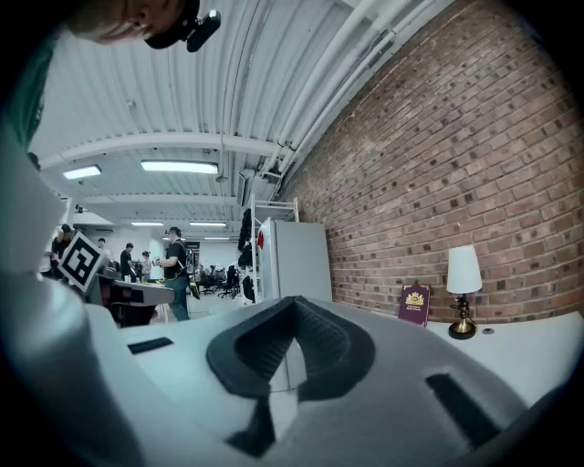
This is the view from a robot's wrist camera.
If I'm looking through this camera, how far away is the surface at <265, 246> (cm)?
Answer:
112.6 cm.
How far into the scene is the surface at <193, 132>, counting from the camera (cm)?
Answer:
138.7 cm.
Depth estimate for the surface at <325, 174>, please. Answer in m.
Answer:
1.382 m.
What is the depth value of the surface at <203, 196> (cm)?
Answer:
305.0 cm.
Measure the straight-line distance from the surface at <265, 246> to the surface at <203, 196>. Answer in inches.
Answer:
117.0 in.
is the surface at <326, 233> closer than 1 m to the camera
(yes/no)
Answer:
No.
